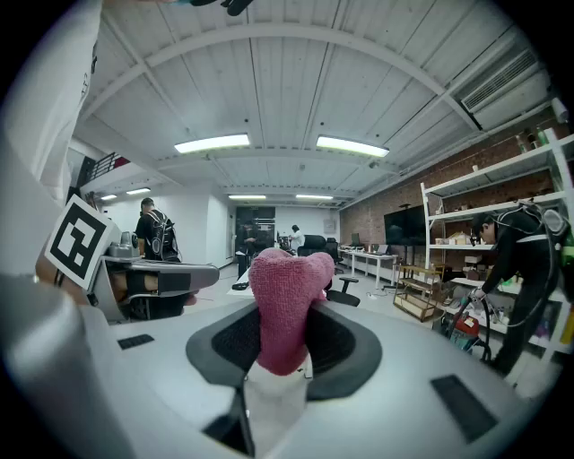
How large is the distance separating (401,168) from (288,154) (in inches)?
109.64

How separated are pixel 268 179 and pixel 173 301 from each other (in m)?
4.18

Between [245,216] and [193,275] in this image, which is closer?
[193,275]

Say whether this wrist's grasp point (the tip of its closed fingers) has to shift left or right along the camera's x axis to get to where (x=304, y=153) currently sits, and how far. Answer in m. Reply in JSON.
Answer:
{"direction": "right", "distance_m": 0.383}

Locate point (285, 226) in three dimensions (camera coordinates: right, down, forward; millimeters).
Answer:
(5, -284, 5426)

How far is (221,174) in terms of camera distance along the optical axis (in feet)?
11.32

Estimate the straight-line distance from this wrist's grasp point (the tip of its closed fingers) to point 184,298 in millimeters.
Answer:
140

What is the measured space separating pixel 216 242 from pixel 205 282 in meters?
4.56

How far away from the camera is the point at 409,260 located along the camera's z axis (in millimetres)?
2246

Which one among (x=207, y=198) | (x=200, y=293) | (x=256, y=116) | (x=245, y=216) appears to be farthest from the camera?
(x=245, y=216)

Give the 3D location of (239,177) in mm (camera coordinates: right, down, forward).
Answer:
(-1331, -1650, 3691)

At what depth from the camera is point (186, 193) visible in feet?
11.61

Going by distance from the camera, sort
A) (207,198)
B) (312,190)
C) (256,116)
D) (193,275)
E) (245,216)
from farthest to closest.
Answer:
1. (245,216)
2. (312,190)
3. (207,198)
4. (256,116)
5. (193,275)

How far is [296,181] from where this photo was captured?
404.4 centimetres

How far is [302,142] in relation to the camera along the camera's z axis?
2248 mm

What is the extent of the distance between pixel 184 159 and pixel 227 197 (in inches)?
101.86

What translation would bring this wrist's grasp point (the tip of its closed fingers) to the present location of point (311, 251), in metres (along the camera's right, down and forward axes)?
(0.329, 0.169, 1.541)

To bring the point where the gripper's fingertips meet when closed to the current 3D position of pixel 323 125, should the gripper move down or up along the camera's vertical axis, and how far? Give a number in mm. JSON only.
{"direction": "up", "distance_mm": 1784}

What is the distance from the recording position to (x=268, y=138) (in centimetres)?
215.9

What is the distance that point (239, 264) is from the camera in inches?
119.47

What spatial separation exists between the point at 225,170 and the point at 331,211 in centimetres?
433.2

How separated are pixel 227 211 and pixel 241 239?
251.7cm

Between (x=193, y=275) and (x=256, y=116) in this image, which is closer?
(x=193, y=275)

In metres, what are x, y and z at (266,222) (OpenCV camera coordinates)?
(-0.752, -0.429, 5.411)

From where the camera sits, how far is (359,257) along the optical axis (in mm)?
4225

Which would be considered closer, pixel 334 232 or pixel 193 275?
pixel 193 275

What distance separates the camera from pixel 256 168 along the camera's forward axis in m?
3.24
